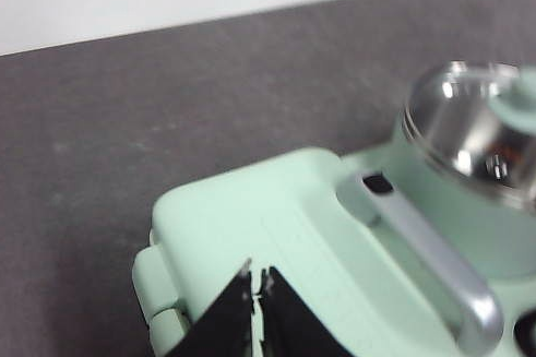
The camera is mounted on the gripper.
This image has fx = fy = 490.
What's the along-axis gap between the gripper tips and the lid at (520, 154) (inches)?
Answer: 9.6 in.
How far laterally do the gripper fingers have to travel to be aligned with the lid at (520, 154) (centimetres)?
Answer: 19.3 cm right.
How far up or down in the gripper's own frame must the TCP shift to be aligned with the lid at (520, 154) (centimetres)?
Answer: 5.1 cm down.
